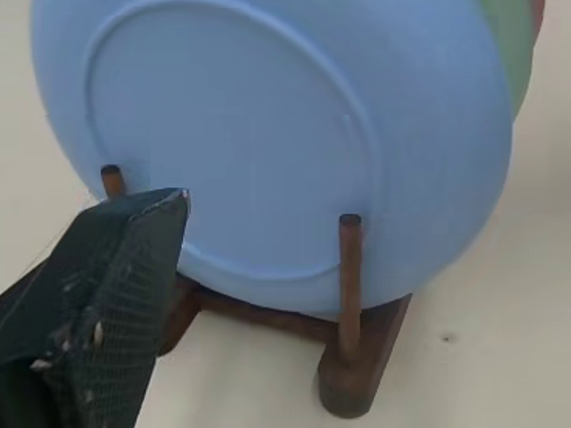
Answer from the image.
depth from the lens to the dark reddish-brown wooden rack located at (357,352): approximately 0.23 m
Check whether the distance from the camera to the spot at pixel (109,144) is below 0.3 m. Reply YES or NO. YES
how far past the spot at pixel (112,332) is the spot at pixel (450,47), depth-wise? approximately 0.09 m
